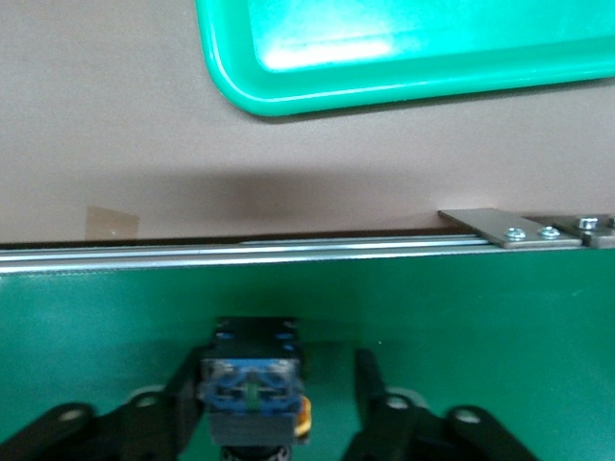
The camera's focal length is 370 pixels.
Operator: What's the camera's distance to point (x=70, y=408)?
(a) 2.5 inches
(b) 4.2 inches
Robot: b
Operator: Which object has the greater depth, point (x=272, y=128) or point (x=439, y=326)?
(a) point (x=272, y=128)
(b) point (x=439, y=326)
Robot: a
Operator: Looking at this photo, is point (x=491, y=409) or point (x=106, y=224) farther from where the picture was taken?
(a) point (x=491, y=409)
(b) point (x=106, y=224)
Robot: b
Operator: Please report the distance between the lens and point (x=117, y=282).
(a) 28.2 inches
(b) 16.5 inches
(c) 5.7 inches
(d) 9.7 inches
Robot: c
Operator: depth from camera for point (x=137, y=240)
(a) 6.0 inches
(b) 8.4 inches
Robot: b
